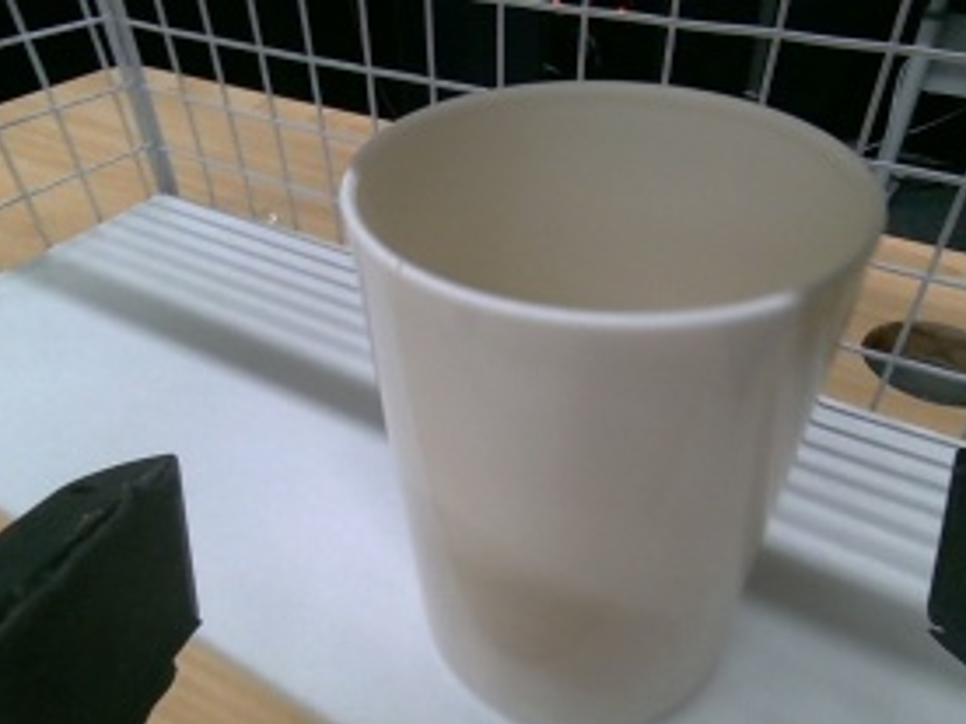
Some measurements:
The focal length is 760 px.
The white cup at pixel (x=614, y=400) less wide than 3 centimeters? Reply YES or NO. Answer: NO.
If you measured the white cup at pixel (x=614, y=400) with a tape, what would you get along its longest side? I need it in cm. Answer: 11.4
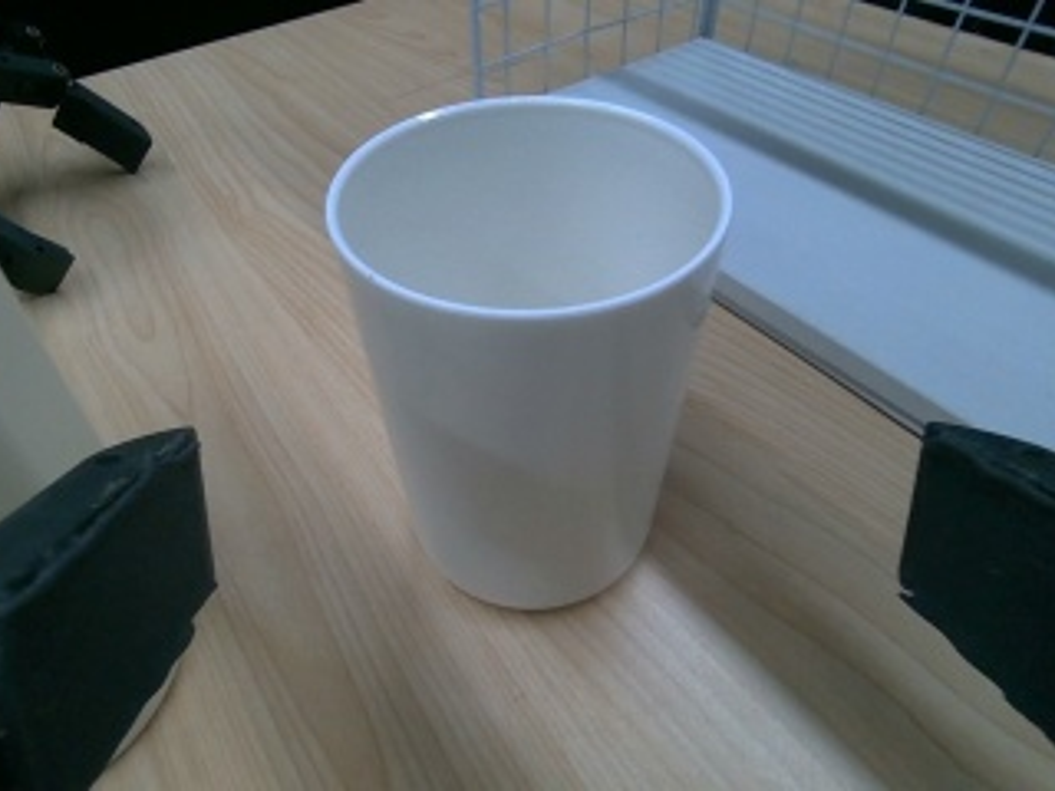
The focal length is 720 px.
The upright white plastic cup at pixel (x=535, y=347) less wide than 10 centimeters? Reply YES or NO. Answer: YES.
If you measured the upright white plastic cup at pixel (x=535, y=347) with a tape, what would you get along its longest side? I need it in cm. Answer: 11.3
